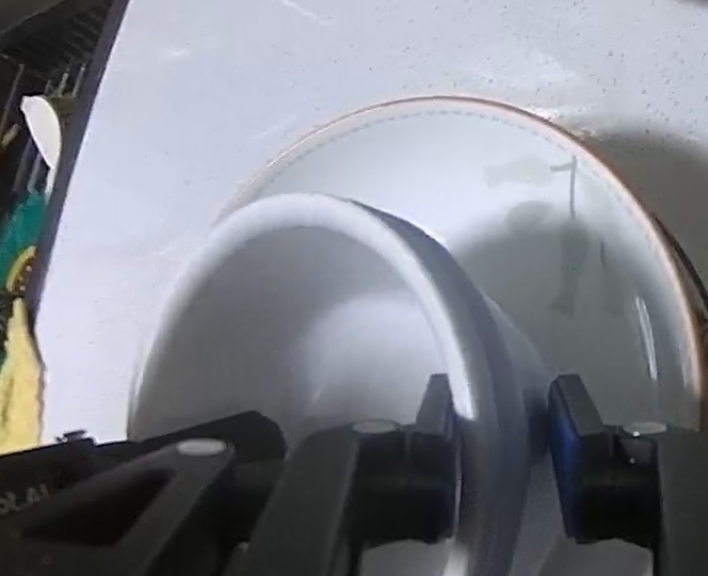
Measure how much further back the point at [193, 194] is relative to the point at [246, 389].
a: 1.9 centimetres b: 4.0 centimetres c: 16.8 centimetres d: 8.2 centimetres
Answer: c
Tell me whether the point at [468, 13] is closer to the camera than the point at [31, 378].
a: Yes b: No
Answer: a
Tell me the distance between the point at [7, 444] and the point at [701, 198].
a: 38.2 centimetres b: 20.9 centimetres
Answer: a
